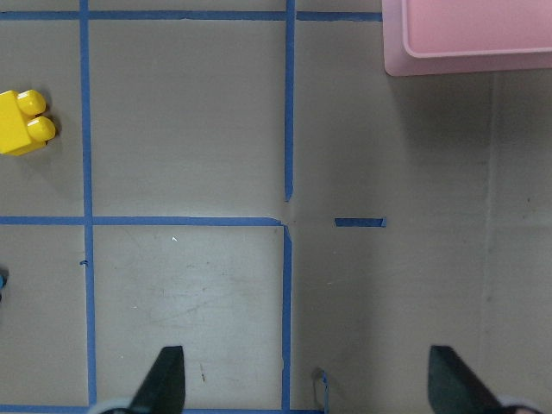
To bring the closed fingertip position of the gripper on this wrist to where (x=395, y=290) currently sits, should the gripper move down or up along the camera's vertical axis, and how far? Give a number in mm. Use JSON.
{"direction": "down", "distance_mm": 41}

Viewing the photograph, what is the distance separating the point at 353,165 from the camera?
475mm

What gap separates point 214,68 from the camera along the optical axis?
468 mm

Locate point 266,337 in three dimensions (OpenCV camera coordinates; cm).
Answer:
(-1.4, 15.8, 49.0)

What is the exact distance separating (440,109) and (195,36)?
0.979 feet

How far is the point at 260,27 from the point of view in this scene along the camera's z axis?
46.4 centimetres

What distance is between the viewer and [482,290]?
48.4 cm

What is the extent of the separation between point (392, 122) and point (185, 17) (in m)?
0.271

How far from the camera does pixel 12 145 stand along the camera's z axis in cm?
44.5

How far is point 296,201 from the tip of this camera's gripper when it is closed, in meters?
0.325

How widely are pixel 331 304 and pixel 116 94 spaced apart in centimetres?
35.8

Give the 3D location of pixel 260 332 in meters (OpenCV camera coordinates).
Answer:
(-0.022, 0.152, 0.490)

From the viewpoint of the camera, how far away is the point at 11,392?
0.497 metres

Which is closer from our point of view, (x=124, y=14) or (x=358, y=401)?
(x=124, y=14)

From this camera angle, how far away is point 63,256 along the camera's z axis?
0.485 metres

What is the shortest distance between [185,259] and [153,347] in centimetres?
11.7

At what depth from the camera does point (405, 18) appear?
1.210 feet

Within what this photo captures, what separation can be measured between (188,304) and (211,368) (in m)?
0.085

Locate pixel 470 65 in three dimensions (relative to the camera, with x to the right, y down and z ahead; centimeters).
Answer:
(19.6, -14.6, 40.8)

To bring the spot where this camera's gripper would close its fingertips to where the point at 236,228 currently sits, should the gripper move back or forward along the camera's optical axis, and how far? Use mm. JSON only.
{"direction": "forward", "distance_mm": 321}

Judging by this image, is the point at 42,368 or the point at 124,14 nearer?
the point at 124,14

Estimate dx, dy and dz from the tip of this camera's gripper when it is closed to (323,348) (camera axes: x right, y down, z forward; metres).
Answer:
(0.042, 0.114, 0.330)

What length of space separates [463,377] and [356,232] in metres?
0.362

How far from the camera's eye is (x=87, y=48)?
0.467 m
